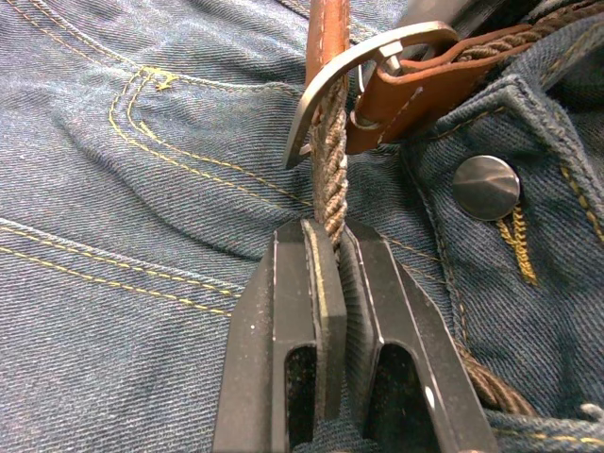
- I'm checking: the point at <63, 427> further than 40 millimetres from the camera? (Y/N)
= Y.
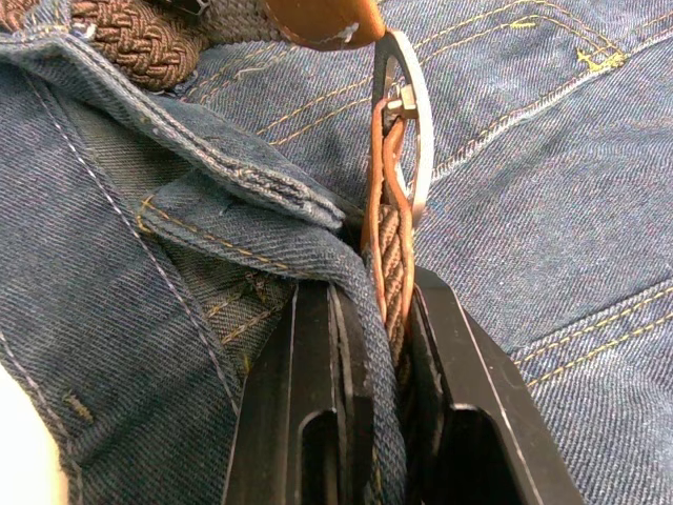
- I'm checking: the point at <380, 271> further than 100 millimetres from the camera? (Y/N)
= N.
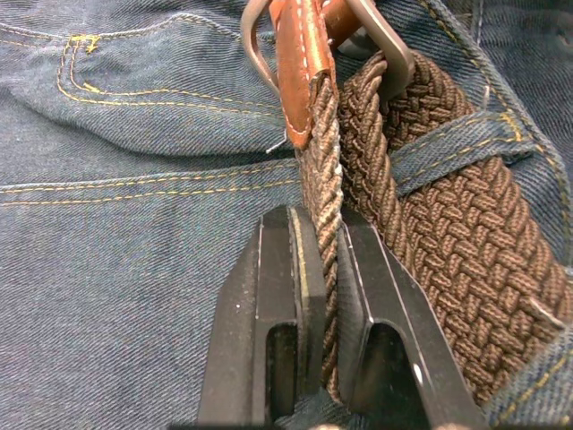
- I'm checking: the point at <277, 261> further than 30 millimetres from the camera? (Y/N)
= Y.
